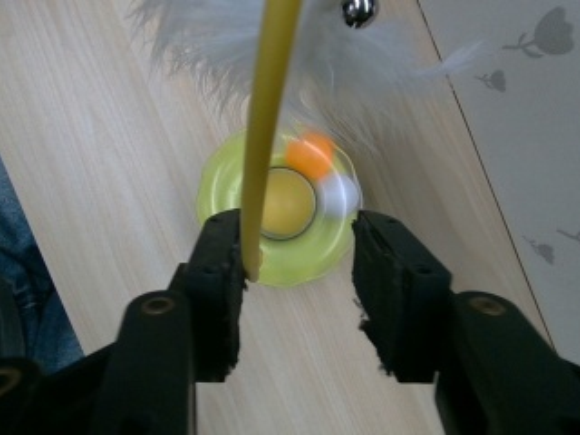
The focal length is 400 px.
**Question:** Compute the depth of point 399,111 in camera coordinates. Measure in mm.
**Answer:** 255

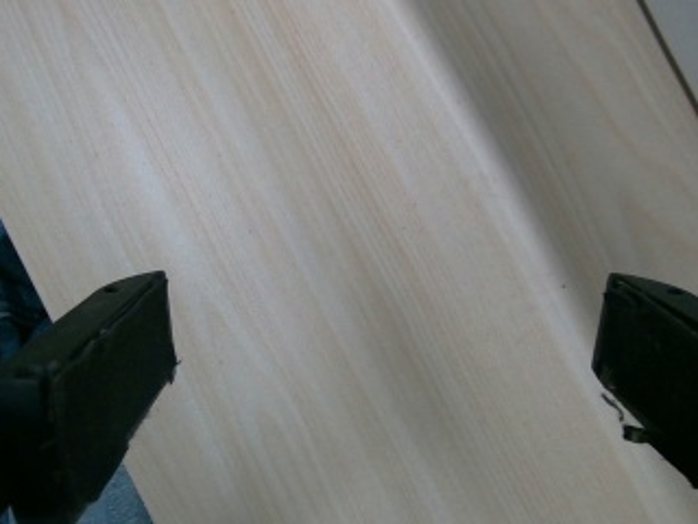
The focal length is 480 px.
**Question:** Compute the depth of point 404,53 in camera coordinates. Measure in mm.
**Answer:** 199

